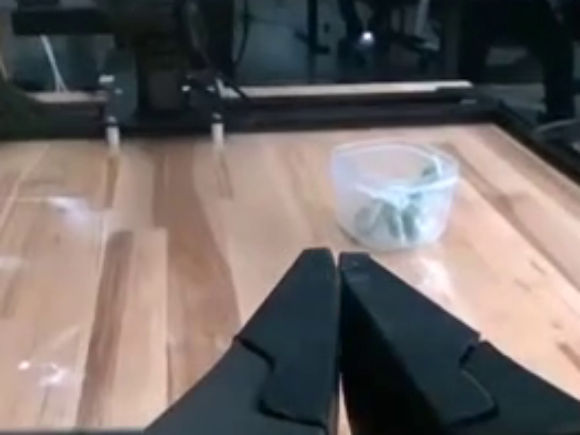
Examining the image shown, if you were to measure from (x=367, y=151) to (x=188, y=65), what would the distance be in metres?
0.26

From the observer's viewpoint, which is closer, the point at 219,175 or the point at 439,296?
the point at 439,296

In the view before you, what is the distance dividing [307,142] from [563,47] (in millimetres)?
2399

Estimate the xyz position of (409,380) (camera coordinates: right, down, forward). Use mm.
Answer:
(11, 15, 70)

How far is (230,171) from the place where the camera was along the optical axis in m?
0.67

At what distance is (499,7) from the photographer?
103.18 inches

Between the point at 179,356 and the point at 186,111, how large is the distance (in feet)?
1.30

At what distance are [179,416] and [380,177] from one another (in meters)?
0.52

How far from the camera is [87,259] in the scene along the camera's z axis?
1.667 feet

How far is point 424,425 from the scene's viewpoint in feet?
0.22

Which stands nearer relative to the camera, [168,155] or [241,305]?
[241,305]

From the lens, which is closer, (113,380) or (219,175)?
(113,380)

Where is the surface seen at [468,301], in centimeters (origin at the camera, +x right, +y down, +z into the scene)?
(11.4, 5.3, 46.7)

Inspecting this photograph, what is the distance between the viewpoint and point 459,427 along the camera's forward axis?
0.06 metres

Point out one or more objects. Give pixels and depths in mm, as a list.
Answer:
- table (199, 285): 481 mm

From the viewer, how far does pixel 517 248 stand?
0.54 m

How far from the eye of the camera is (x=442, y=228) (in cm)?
54.5

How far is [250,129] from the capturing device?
0.78 m
